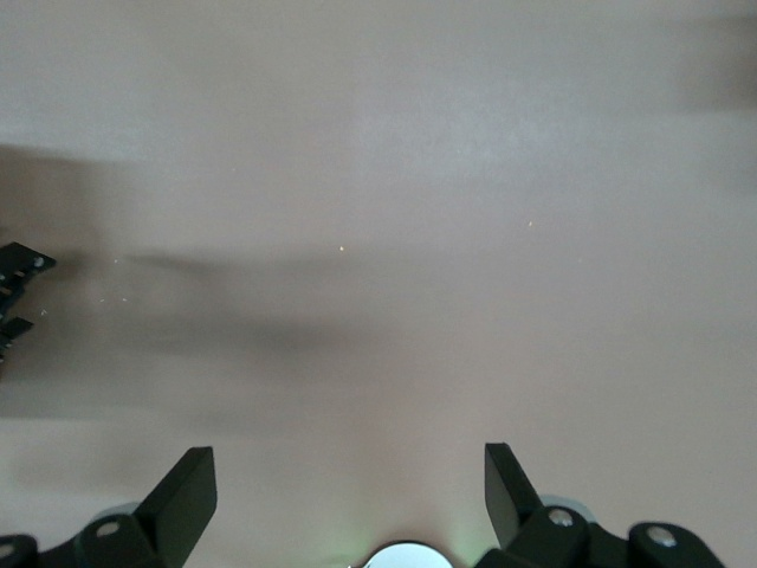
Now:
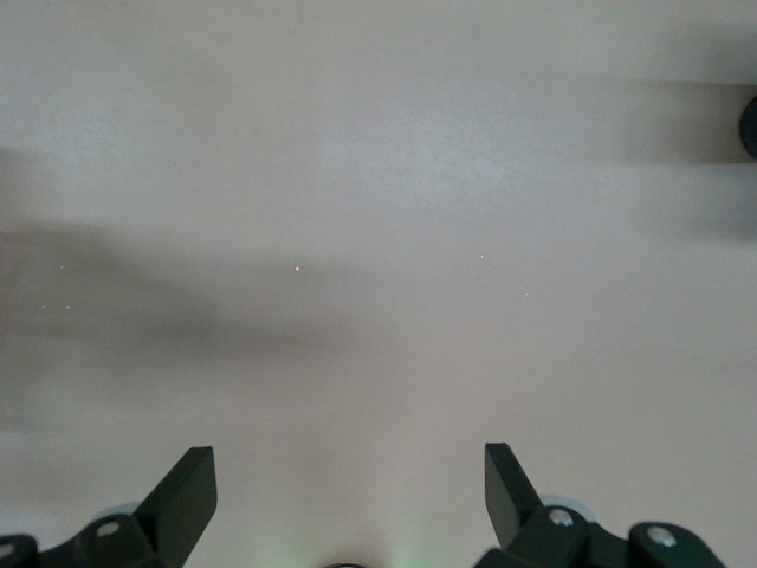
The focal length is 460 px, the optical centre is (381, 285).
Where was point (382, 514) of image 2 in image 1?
[440, 490]
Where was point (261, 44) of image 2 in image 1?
[292, 22]
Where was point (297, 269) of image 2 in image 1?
[341, 249]
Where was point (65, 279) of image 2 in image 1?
[119, 273]
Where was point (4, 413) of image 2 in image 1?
[74, 403]
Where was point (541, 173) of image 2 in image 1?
[589, 131]
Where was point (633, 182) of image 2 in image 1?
[692, 133]
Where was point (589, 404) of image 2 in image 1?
[651, 371]
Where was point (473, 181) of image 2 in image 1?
[518, 146]
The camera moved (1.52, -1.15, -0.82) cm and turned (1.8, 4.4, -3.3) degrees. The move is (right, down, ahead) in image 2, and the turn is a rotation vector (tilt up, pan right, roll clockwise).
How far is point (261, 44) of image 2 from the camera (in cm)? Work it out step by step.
Same point in image 1: (292, 22)
Lens distortion: small
With the camera's turn undone = (292, 22) rotated by (-1.8, -4.4, 3.3) degrees = (272, 31)
Parallax in y = 31 − 44 = -13 px
Pixels from centre = 31 − 285 = -254 px
Depth = (focal length × move down − pixels from centre × move ahead) ÷ parallax = (460 × (-1.15) − (-254) × (-0.82)) ÷ (-13) = (-529 − 208.28) ÷ (-13) = -737.28 ÷ (-13) = 56.7 cm
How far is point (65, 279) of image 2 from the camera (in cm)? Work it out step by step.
Same point in image 1: (119, 273)
Lens distortion: small
With the camera's turn undone = (119, 273) rotated by (-1.8, -4.4, 3.3) degrees = (71, 270)
Parallax in y = 270 − 279 = -9 px, too small to triangulate
Depth by eye ≈ 60.9 cm
